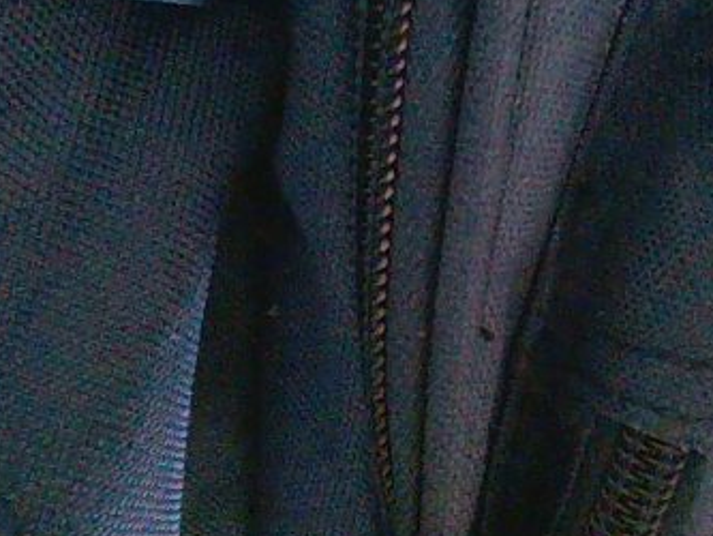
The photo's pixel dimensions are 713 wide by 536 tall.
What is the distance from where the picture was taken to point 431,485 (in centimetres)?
8.7

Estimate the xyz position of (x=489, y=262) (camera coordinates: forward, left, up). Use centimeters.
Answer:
(8.5, -1.4, 0.1)

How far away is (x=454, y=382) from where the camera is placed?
3.38 inches

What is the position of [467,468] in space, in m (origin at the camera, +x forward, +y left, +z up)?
(0.087, -0.012, -0.021)

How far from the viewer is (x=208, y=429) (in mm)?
130

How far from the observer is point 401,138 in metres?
0.084

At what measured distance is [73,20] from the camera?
0.102 meters

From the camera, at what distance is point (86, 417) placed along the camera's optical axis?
0.385 feet

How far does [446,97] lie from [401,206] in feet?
0.038

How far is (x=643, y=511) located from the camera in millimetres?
95

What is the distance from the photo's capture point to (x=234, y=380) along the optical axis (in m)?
0.129
